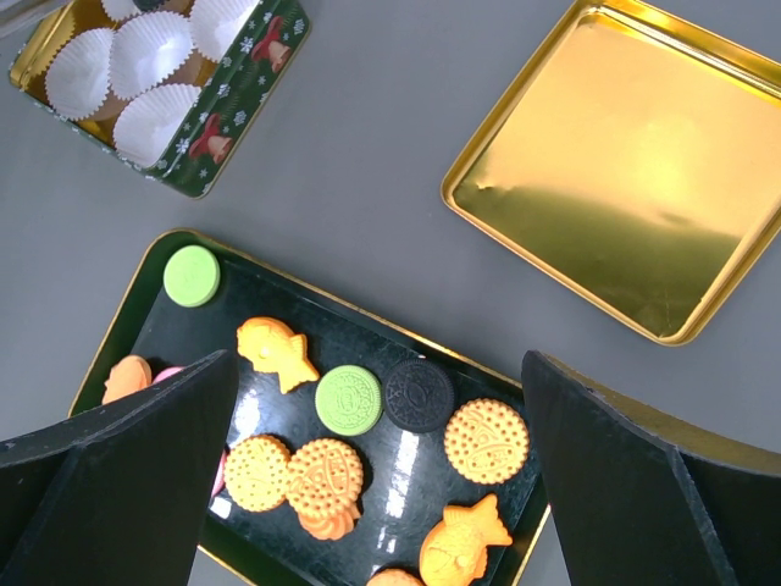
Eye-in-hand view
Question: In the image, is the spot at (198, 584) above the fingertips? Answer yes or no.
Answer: no

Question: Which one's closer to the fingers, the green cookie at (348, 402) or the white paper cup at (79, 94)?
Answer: green cookie

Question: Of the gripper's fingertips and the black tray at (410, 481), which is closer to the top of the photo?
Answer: the gripper's fingertips

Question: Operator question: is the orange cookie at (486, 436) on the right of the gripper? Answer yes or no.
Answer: yes

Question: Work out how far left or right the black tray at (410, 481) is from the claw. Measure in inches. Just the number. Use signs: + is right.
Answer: 0.6

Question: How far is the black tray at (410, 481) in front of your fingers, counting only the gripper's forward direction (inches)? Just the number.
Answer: 0.9

